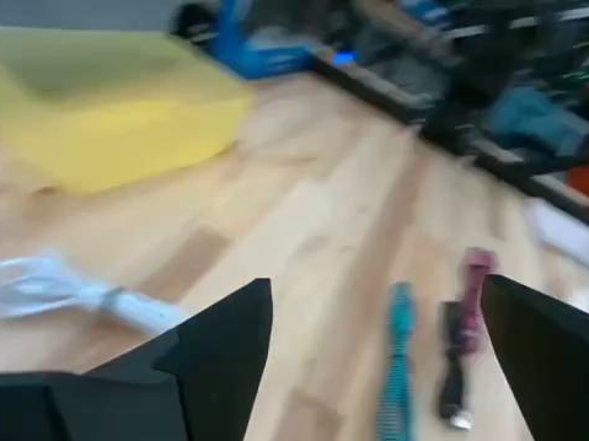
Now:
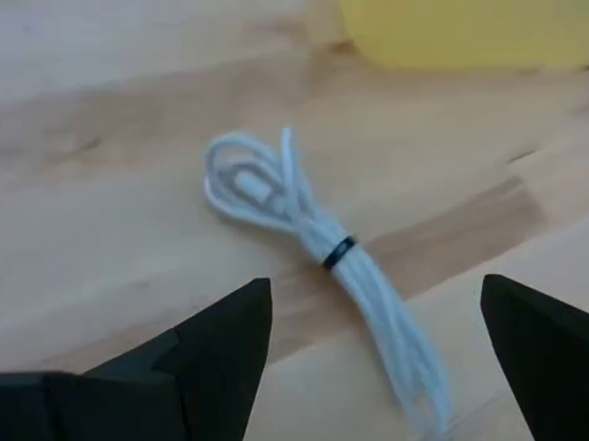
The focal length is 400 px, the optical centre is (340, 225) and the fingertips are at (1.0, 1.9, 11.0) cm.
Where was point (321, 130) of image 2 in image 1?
[63, 242]
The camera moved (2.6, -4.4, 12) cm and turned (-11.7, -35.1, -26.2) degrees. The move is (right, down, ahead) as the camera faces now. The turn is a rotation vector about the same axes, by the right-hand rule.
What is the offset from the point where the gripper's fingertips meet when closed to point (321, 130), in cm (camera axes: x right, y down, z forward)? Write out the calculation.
Same point in image 1: (63, 242)
Lens distortion: too large to triangulate
Depth ≈ 17.7 cm
Right of the camera = (x - centre x) × depth / focal length = (321 - 340) × 17.7 / 400 = -0.8 cm
Down from the camera = (y - centre y) × depth / focal length = (130 - 225) × 17.7 / 400 = -4.2 cm
From the fingertips = (right, down, depth) - fingertips = (-0.8, -4.2, 17.7) - (1.0, 1.9, 11.0) = (-1.8, -6.1, 6.7) cm
Between the fingers? no
